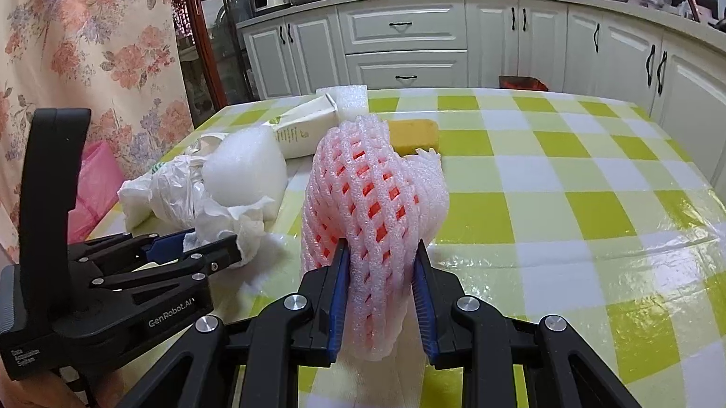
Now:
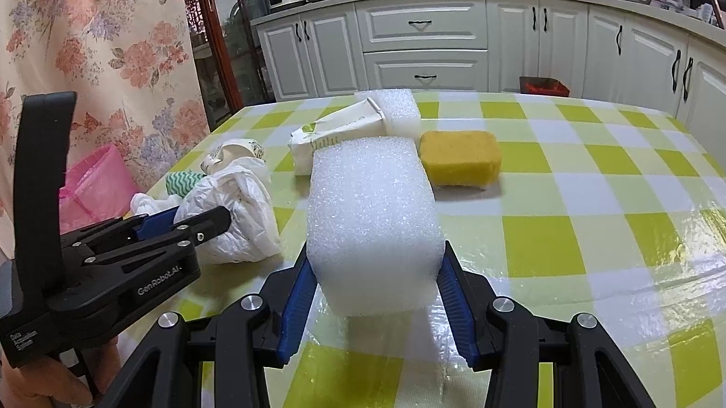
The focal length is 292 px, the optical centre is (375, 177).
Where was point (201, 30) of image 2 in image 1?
[188, 32]
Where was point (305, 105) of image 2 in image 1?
[280, 103]
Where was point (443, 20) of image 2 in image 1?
[423, 21]
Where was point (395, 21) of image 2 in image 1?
[377, 23]
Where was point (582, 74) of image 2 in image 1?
[562, 72]
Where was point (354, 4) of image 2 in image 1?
[337, 6]
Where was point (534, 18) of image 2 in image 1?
[513, 18]
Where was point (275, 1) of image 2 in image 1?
[261, 4]
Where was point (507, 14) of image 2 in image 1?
[486, 14]
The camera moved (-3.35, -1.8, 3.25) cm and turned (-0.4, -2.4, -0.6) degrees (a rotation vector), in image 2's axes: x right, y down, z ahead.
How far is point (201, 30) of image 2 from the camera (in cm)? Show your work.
In image 1: (188, 32)
Lens distortion: too large to triangulate
Depth by eye ≈ 154.1 cm
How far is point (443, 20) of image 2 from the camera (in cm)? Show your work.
In image 1: (423, 21)
Lens distortion: too large to triangulate
Depth by eye ≈ 139.5 cm
